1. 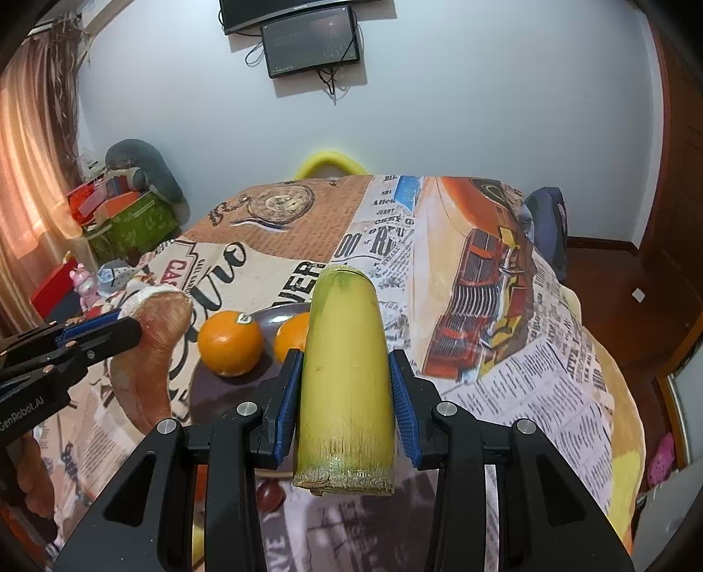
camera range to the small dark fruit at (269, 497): 15.2 cm.
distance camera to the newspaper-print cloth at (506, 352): 22.6 cm.
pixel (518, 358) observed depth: 21.8 cm.
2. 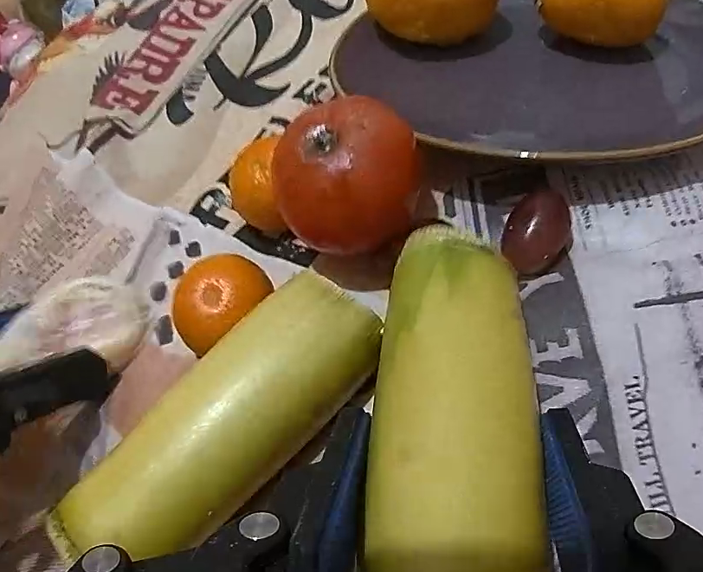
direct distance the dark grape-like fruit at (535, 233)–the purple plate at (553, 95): 8.4 cm.
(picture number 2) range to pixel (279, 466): 13.4 cm.
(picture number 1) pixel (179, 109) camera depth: 100.3 cm.
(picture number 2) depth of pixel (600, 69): 20.5 cm.
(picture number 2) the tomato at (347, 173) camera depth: 15.0 cm.
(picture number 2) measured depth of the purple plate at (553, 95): 20.1 cm.
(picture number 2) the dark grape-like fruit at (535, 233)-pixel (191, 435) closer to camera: Pixel (191, 435).
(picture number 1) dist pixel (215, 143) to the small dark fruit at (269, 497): 147.8 cm.
